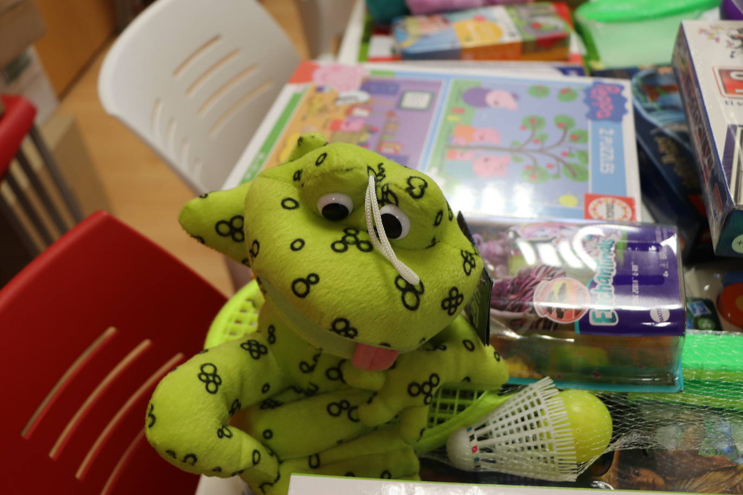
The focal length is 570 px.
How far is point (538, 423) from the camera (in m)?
0.43
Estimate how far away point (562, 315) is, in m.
0.47
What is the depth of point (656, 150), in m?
0.69
